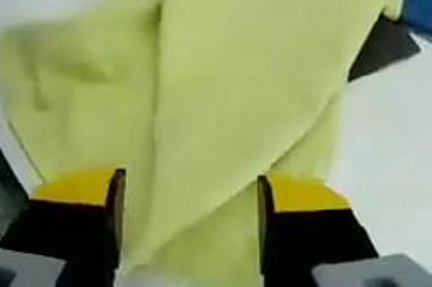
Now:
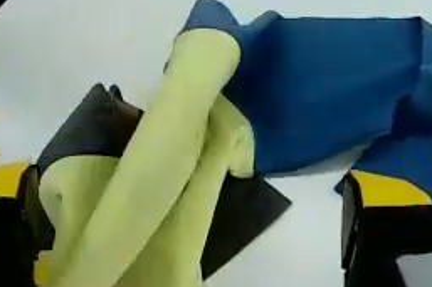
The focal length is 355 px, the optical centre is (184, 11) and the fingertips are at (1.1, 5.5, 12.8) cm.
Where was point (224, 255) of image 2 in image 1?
[365, 71]
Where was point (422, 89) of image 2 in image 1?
out of view
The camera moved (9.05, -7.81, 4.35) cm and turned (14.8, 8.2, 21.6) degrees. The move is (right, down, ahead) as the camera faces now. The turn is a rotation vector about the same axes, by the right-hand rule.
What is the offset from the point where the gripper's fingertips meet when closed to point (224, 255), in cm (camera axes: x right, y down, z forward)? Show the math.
Same point in image 1: (365, 71)
Lens distortion: too large to triangulate
Depth by eye ≈ 16.6 cm
Right of the camera ≈ 2.3 cm
Down from the camera ≈ 13.9 cm
From the fingertips = (right, down, depth) − fingertips = (2.3, 13.9, 16.6) − (1.1, 5.5, 12.8) = (1.2, 8.4, 3.8) cm
Between the fingers? no
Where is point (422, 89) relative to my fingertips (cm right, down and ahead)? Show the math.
Same point in image 1: out of view, so can't triangulate
Depth by eye ≈ 17.3 cm
Right of the camera ≈ 14.2 cm
Down from the camera ≈ 4.7 cm
From the fingertips = (right, down, depth) − fingertips = (14.2, 4.7, 17.3) − (1.1, 5.5, 12.8) = (13.1, -0.8, 4.5) cm
Between the fingers? no
